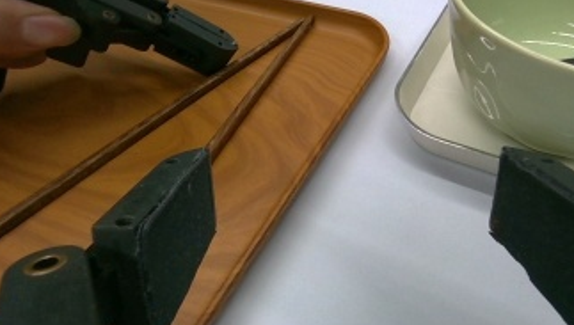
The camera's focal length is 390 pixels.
What's the depth of point 100,39 in this frame? Answer in a sentence.
Answer: Measured from the camera, point 100,39 is 192 mm away.
Measure how much further back point 477,36 is relative to point 105,286. Answer in a sentence.
Answer: Relative to the camera, point 477,36 is deeper than point 105,286 by 67 mm.
I'm trying to tell which is farther from the camera, point 121,190 or point 276,22. Answer in a sentence.
Answer: Looking at point 121,190 and point 276,22, the one further back is point 276,22.
How much distance separates the camera from point 368,128? Answer in a sentence.
Answer: Point 368,128 is at a depth of 193 mm.
Point 368,128 is how far from point 105,286? Answer in a sentence.
Answer: Taking depth into account, point 105,286 and point 368,128 are 151 mm apart.
Looking at this photo, what's the depth of point 96,47? Answer in a sentence.
Answer: The distance from the camera to point 96,47 is 196 mm.
Tell me the distance between point 100,39 and point 477,36. Answer in a sentence.
Answer: The distance from point 100,39 to point 477,36 is 170 mm.
